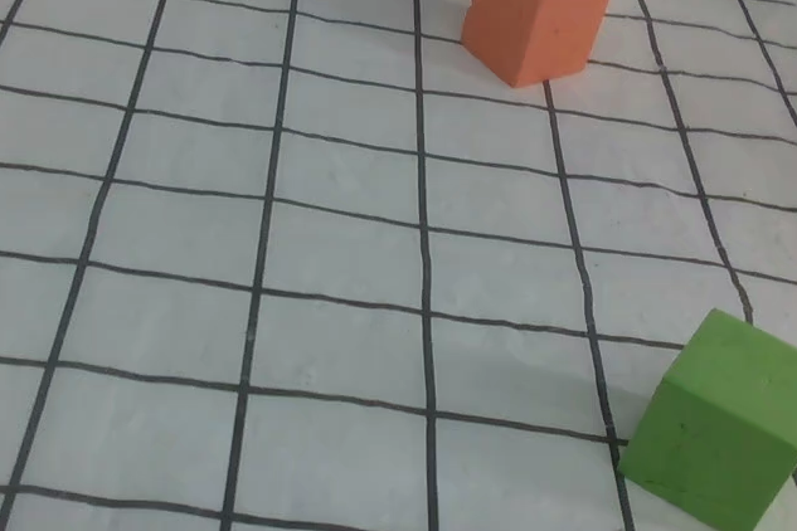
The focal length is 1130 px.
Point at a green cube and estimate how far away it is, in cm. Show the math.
Location: (747, 391)
Edge pixels: (680, 507), (778, 340)
Apparent size = √((778 - 680)² + (507 - 340)²) = 194 px
Physical size ≈ 4.8 cm
Depth = focal length · physical size / apparent size = 1130 · 4.8 / 194 = 28.0 cm
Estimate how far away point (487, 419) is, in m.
0.304
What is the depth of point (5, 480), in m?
0.266
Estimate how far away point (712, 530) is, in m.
0.287
